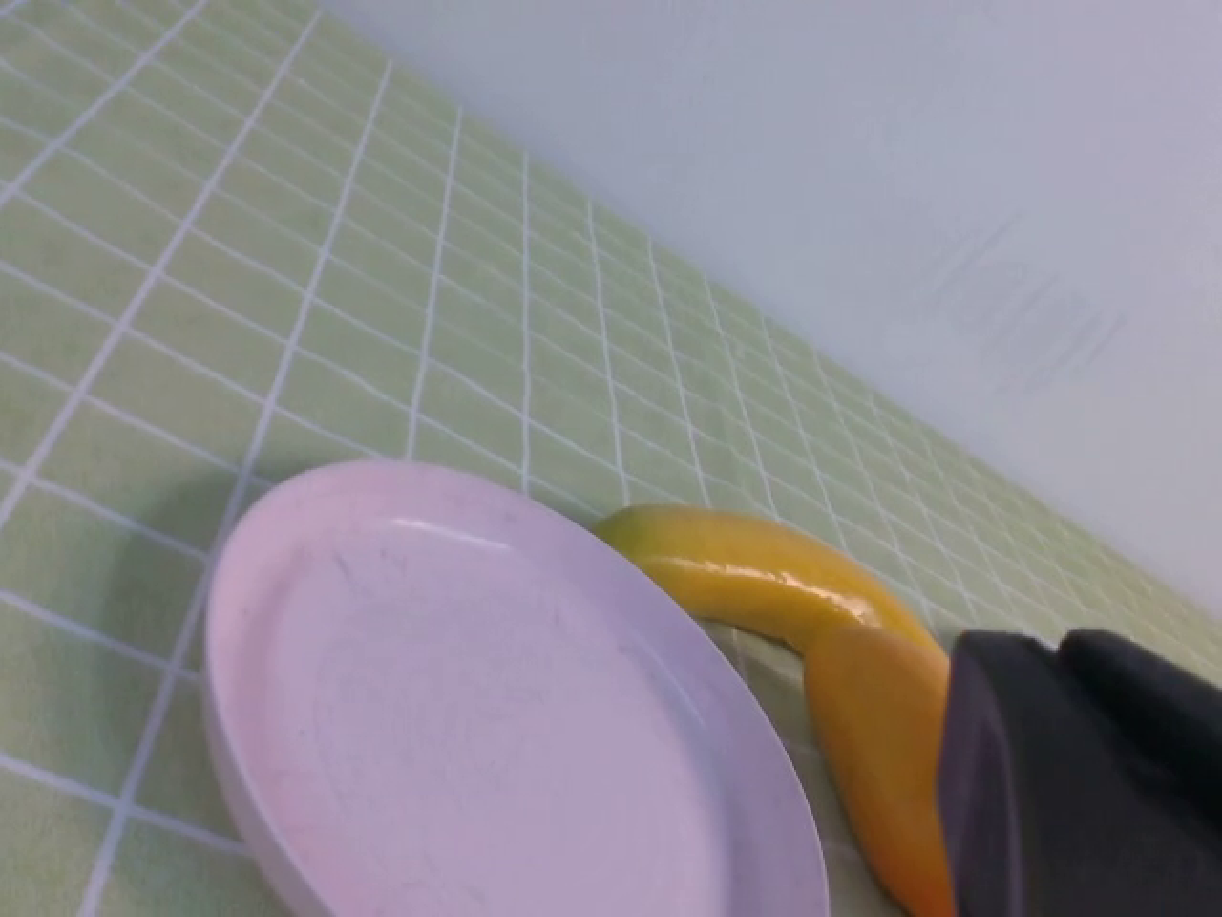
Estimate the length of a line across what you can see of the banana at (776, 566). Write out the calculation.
Actual span ≈ 4.2 cm
Opposite edges: (755, 631), (789, 530)
Span in pixels = √((789 − 755)² + (631 − 530)²) = 107 px
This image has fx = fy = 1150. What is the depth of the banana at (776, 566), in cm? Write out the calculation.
Distance = focal length × actual span / span in pixels = 1150 × 4.2 / 107 = 45.1 cm
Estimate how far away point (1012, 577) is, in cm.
72.3
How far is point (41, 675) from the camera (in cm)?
24.8
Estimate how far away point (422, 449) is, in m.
0.408
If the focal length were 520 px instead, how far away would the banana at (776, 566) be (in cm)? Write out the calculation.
Distance = focal length × actual span / span in pixels = 520 × 4.2 / 107 = 20.4 cm
